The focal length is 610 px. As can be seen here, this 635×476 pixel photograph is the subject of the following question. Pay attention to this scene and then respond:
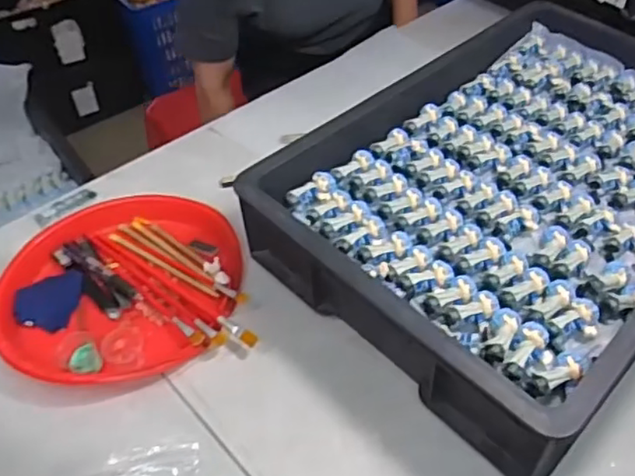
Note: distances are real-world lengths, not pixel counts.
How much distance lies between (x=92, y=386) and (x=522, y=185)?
49.2 cm

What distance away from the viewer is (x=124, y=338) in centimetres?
66.0

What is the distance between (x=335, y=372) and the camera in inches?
24.56

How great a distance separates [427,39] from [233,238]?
1.706ft

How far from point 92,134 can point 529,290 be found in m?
1.795

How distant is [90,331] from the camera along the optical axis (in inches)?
26.17

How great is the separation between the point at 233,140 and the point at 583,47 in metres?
0.517

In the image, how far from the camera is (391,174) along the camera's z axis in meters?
0.692

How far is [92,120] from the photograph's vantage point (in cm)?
211.1

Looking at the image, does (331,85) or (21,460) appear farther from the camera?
(331,85)

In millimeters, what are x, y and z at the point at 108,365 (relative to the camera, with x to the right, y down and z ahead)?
(-205, 126, 641)

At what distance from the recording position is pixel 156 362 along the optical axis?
0.643 metres

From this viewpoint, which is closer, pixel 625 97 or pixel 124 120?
pixel 625 97

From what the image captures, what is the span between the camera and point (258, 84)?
50.54 inches

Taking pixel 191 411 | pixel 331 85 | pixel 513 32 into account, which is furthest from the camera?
pixel 331 85

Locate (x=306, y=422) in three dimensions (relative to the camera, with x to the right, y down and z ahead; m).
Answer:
(-0.008, 0.173, 0.588)

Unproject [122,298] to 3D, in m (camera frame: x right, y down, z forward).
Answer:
(-0.208, 0.064, 0.691)

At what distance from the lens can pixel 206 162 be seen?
852 mm

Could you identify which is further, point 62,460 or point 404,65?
point 404,65

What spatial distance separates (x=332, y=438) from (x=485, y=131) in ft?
1.319

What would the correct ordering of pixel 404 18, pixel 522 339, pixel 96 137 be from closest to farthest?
pixel 522 339, pixel 404 18, pixel 96 137

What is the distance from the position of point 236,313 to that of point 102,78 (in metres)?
1.591

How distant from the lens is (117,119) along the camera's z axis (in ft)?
6.844
